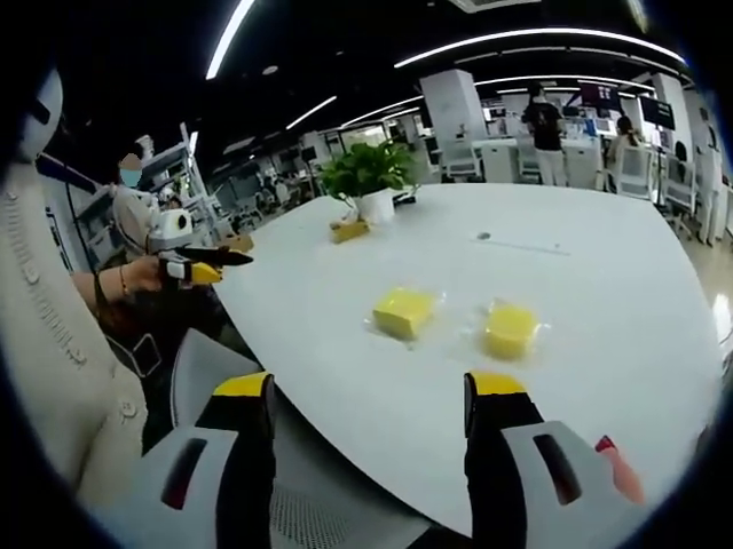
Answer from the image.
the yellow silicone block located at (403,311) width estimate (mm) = 99
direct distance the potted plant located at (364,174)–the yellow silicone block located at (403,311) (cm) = 54
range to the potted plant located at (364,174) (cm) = 76
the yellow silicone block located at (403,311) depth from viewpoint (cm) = 40
